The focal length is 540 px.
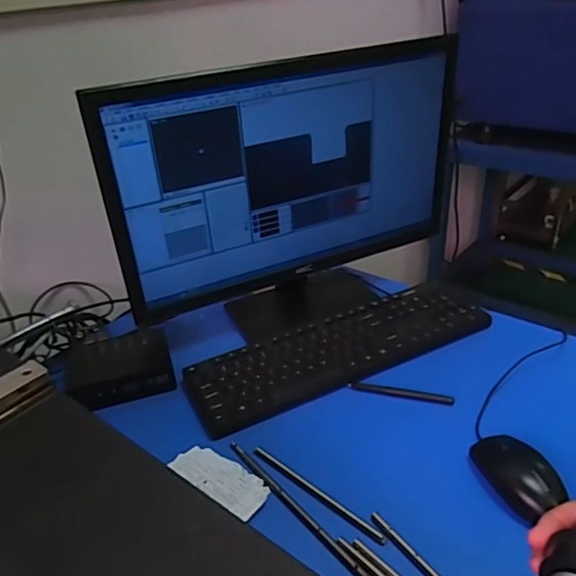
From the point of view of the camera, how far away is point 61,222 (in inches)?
34.64

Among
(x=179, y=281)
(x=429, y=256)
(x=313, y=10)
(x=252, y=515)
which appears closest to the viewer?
(x=252, y=515)

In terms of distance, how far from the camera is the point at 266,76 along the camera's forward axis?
2.083ft

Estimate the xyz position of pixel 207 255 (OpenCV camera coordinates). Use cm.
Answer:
(-10.8, -4.3, 71.8)

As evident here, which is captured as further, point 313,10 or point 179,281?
point 313,10

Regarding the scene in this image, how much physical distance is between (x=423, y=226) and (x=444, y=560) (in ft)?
1.697

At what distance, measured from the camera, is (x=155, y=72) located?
916mm

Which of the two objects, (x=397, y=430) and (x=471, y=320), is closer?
(x=397, y=430)

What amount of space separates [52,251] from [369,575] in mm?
683

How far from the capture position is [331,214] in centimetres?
77.4

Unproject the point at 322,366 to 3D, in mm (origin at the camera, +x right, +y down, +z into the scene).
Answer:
(44, 102, 696)

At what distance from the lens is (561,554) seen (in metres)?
0.324

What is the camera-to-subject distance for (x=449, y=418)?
62.7 cm

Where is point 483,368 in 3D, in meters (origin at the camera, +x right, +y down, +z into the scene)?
(0.254, 0.105, 0.699)

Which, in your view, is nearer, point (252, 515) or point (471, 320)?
point (252, 515)

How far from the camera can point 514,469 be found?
53.8 cm

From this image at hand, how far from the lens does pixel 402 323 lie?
0.750m

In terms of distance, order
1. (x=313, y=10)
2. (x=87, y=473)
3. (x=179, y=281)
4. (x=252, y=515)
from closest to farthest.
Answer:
(x=87, y=473) → (x=252, y=515) → (x=179, y=281) → (x=313, y=10)

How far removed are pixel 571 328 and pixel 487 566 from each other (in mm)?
1132

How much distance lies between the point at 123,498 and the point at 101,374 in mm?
298

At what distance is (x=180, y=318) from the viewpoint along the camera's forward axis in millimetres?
832

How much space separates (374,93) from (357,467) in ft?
1.547

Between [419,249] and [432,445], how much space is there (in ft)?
3.864
